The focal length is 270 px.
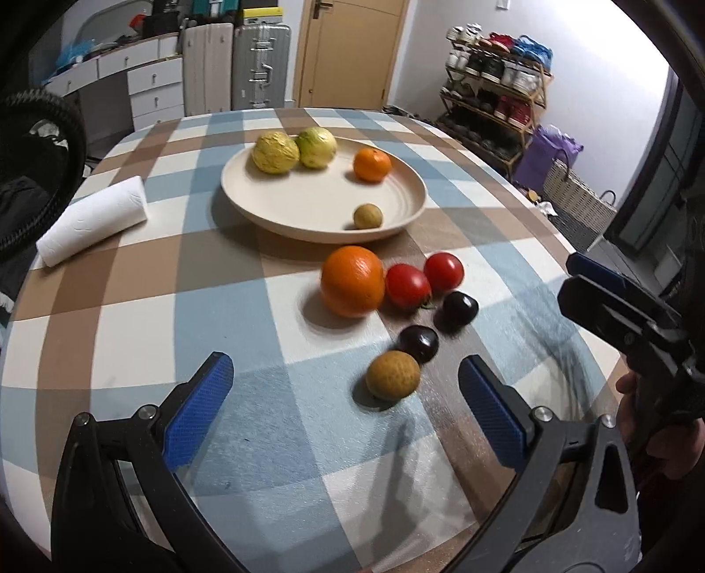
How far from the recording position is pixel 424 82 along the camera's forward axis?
6.903 ft

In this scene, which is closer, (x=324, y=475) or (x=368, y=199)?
(x=324, y=475)

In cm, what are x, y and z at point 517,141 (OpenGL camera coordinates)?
(121.0, 95.9, -144.4)

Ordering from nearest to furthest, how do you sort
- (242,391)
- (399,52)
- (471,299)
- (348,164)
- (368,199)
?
(242,391) < (471,299) < (368,199) < (348,164) < (399,52)

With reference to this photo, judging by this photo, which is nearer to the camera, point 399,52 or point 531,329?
point 531,329

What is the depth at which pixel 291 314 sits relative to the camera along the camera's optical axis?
0.644 ft

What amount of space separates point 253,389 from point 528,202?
0.568 meters

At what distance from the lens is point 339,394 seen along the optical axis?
6.39 inches

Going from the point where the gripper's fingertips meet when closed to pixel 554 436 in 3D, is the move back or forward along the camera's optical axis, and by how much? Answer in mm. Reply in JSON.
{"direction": "back", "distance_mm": 79}

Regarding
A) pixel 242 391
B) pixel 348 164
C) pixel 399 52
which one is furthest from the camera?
pixel 399 52

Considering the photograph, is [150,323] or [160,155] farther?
[160,155]

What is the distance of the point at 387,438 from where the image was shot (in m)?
0.146

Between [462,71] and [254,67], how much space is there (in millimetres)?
1467

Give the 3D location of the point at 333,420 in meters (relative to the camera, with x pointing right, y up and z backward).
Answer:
(-0.007, -0.087, -0.150)

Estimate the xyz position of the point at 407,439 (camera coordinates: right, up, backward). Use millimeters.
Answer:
(39, -102, -147)

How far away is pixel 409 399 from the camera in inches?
6.52

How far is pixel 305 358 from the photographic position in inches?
6.90

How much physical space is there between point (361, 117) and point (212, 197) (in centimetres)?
45.6

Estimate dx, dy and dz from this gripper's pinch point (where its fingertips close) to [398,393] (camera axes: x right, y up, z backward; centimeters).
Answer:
(3.1, -3.2, -1.5)

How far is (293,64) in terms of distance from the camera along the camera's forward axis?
1.901 m

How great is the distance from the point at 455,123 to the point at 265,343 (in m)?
2.220

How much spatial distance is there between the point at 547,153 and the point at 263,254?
1680 millimetres

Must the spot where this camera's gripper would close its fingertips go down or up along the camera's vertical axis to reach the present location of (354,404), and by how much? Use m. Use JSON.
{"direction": "down", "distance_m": 0.045}

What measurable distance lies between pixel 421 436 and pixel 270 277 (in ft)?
0.541

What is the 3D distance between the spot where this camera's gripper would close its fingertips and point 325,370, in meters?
0.051

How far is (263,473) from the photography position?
120mm

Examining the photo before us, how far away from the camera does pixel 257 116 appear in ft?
1.604
